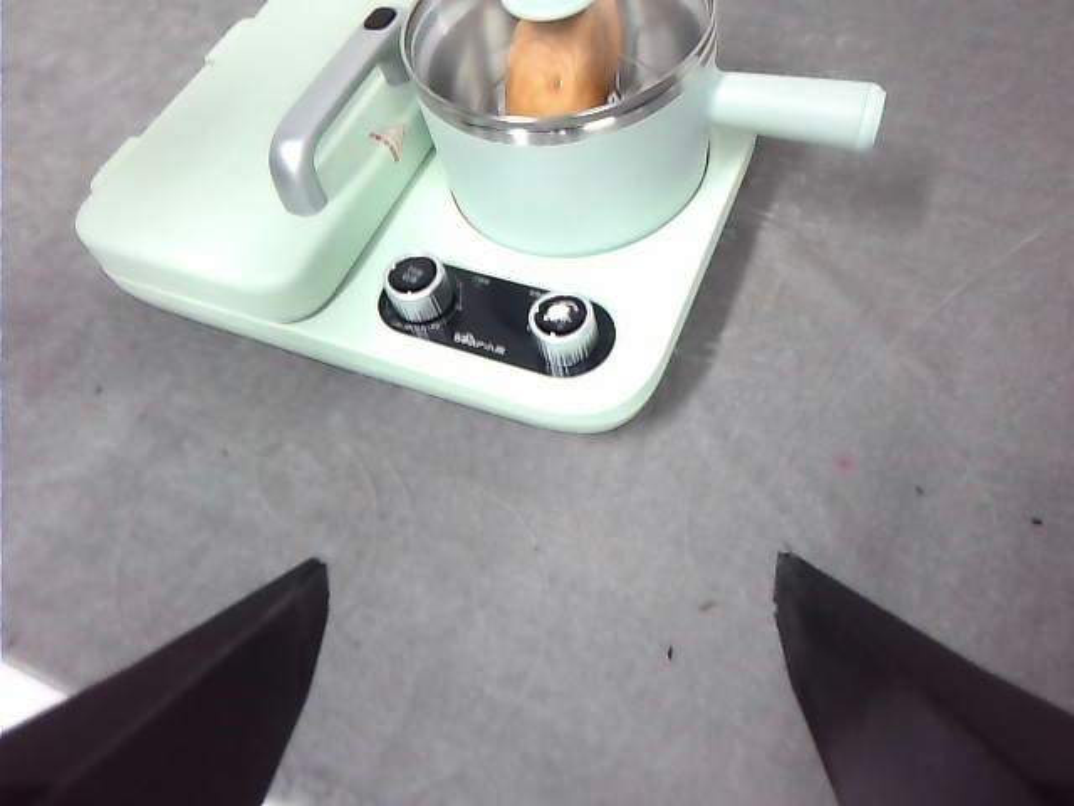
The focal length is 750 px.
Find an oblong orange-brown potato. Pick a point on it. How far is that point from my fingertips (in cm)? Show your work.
Where the fingertips would meet: pixel (556, 582), depth: about 12.3 cm
Oblong orange-brown potato: pixel (557, 68), depth: about 38.0 cm
Ahead = object depth - fingertip depth = 38.0 - 12.3 = 25.7 cm
Right of the fingertips: about 0.3 cm
Down from the fingertips: about -19.6 cm
Total distance = sqrt(ahead^2 + right^2 + down^2) = sqrt(25.7^2 + 0.3^2 + (-19.6)^2) = 32.3 cm
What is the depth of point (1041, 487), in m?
0.372
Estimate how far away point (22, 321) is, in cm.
53.1
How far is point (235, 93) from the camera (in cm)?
47.7
